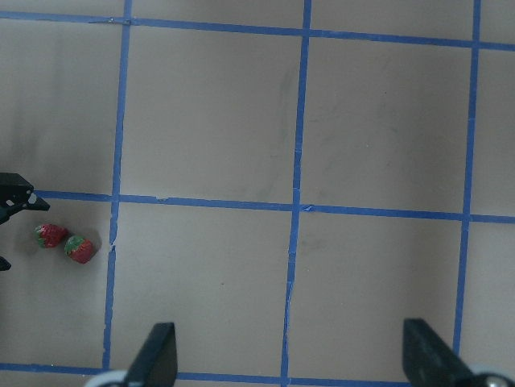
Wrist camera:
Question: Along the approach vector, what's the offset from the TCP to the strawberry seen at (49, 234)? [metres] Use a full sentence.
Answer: Depth-wise, along the approach, the strawberry seen at (49, 234) lies in front of the fingers by 0.31 m.

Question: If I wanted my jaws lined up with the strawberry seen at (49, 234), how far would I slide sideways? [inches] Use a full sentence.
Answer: I need to move sideways to line up with the strawberry seen at (49, 234), and the move is 11 in left.

